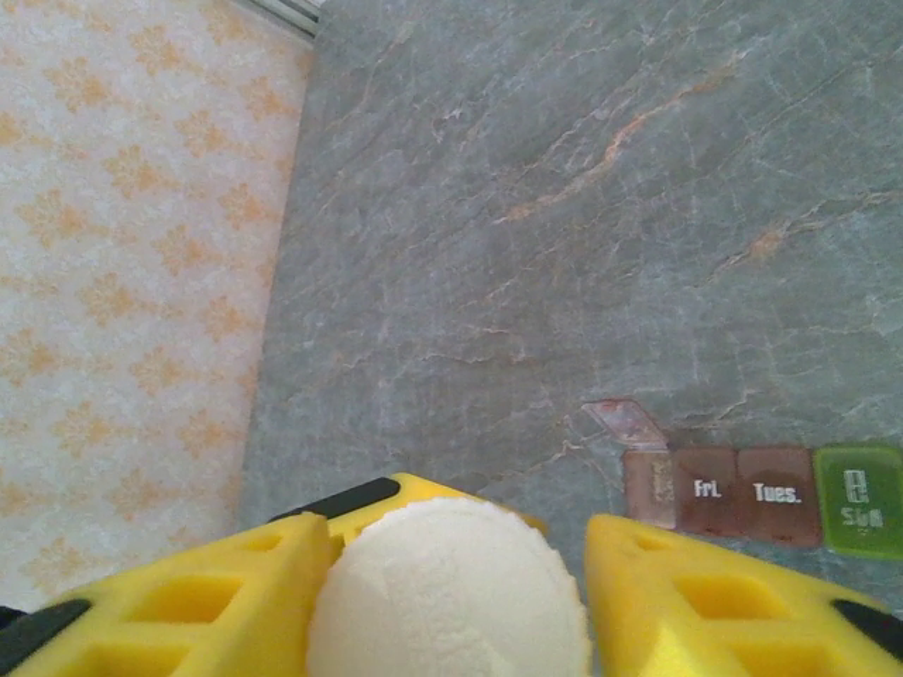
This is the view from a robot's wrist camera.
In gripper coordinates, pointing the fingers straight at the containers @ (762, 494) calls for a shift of 13 centimeters right and 9 centimeters down.
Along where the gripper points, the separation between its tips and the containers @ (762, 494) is 11 centimeters.
